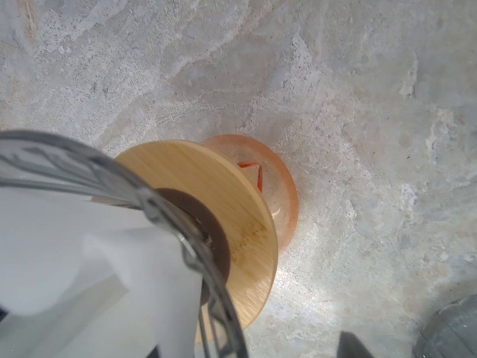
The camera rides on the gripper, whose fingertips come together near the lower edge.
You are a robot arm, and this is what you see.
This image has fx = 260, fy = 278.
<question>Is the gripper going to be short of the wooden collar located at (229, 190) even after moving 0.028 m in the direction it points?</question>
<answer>yes</answer>
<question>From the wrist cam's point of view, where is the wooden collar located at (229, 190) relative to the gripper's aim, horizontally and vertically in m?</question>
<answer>0.012 m to the left; 0.038 m up</answer>
